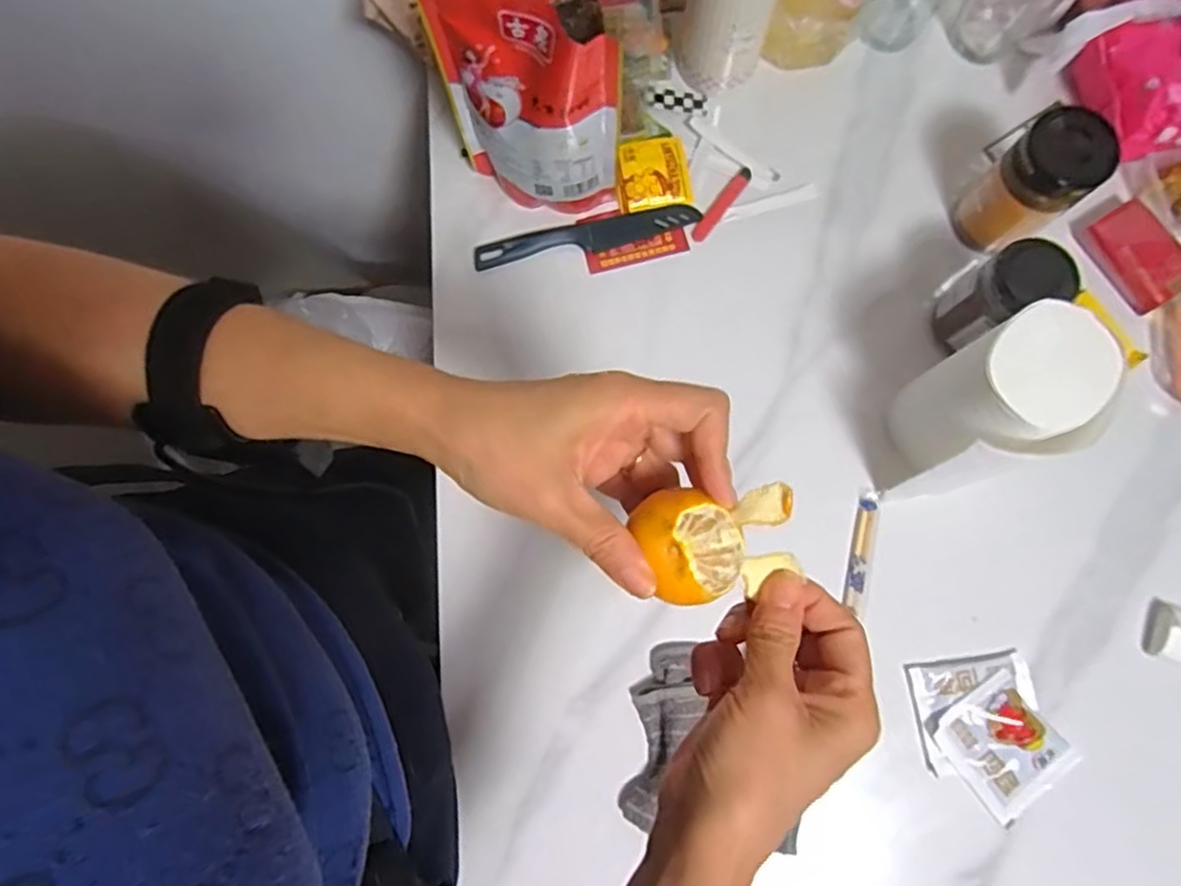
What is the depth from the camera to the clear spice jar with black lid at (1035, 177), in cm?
54.2
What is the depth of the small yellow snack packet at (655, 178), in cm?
60.5
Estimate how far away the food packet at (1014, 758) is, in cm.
50.7
